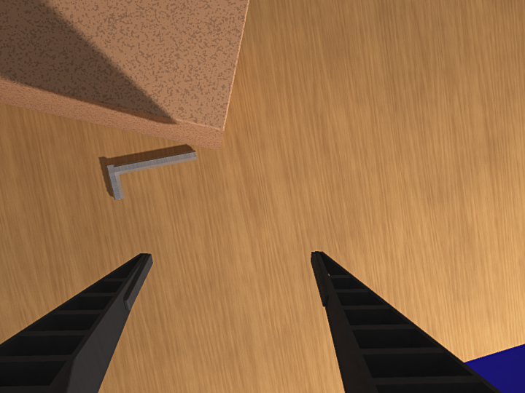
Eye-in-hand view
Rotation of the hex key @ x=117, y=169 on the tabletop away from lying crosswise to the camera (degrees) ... 12
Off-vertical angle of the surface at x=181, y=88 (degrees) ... 90
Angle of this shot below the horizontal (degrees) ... 80
